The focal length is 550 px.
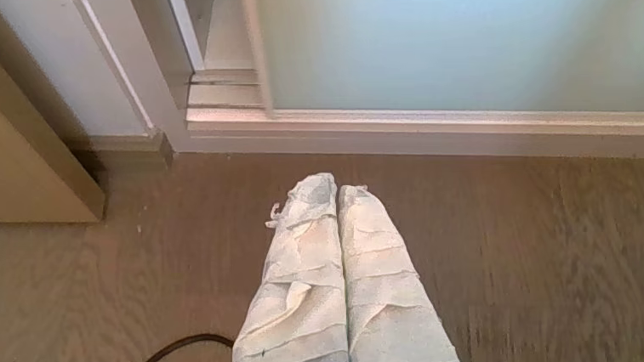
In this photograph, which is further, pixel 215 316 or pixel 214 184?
pixel 214 184

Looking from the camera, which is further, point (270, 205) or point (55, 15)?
point (270, 205)

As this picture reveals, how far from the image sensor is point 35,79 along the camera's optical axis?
652mm

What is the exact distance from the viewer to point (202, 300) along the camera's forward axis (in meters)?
0.73

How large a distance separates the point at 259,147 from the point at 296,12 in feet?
0.87

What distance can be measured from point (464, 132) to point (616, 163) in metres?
0.23

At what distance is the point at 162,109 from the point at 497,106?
450mm

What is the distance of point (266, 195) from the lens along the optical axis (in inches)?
31.82

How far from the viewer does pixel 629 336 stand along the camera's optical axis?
0.72 metres

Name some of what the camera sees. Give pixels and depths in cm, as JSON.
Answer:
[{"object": "floor", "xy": [585, 263], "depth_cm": 76.3}]

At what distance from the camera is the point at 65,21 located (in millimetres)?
574

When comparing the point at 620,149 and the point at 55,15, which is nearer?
the point at 55,15

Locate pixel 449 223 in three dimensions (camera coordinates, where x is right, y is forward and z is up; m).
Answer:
(0.177, 0.792, -0.060)

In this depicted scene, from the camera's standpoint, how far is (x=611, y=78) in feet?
2.36

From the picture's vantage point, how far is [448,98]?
756 mm

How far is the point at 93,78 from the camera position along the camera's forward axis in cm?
65.8

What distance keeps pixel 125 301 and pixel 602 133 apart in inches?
27.33

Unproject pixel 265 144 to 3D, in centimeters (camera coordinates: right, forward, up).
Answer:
(-8.6, 83.2, 5.3)
